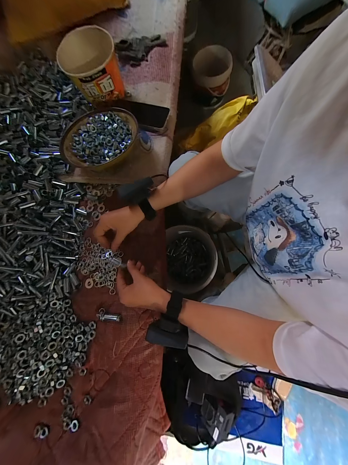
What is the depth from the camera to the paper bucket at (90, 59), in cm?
44.5
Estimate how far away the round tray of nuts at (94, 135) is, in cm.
41.8
